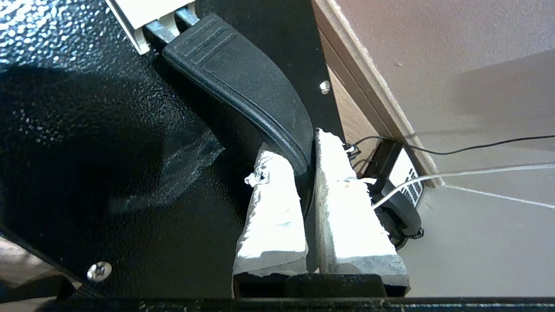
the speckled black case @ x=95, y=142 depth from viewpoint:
11.2 cm.
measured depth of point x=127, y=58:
11.3 cm.
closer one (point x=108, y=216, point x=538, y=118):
Point x=108, y=216.
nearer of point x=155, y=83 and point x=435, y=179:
Point x=155, y=83.
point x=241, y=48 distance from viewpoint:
11.6 cm.
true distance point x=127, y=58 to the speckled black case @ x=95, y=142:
3.6 cm.
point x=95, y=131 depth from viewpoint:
11.1 cm.
